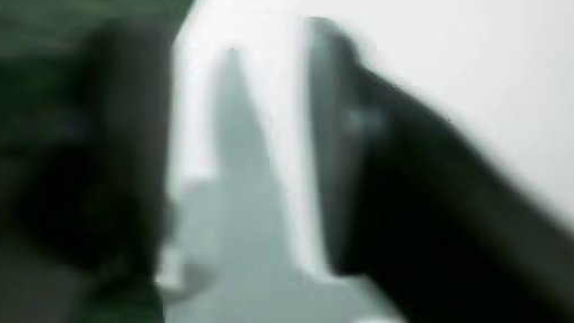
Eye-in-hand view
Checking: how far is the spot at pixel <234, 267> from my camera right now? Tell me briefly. Roughly 16.8cm from the viewpoint.
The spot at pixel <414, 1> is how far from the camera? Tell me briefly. About 16.7cm from the camera.
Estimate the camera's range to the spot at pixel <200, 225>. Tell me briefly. Around 16.2cm.
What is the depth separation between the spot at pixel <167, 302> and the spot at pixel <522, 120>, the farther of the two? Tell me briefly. Around 2.6cm deeper.
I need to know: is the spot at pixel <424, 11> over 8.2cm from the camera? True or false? true
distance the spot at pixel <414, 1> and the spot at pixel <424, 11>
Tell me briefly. Somewhere around 0.4cm.
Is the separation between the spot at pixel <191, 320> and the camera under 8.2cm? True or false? false
